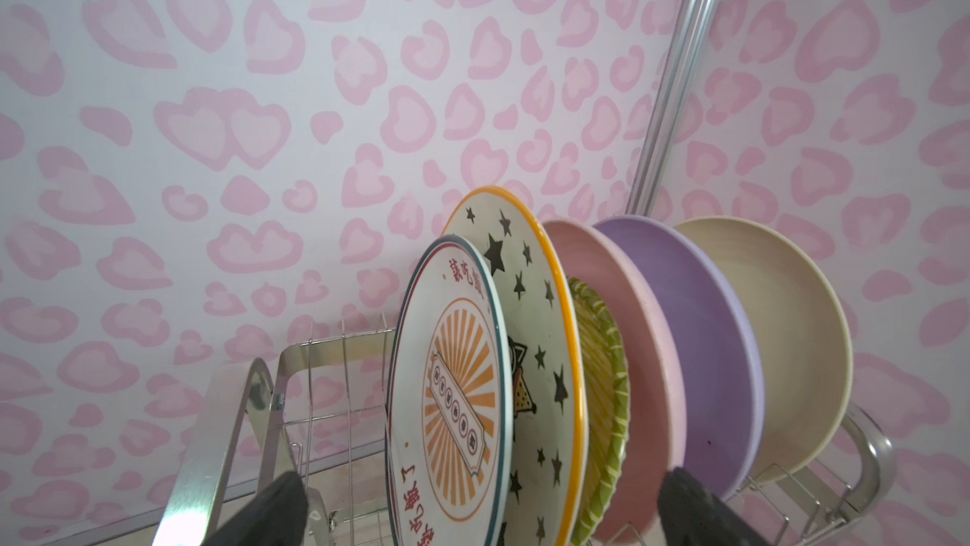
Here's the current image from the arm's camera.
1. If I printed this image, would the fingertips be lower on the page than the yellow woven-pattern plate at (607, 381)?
Yes.
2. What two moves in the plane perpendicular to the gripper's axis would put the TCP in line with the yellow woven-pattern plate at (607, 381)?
Right: 6.3 cm and down: 3.3 cm.
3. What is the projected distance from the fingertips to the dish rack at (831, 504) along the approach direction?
8.7 cm.
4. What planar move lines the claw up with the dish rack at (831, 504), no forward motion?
Right: 22.5 cm and down: 13.2 cm.
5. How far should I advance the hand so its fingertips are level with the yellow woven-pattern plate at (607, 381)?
7.9 cm.
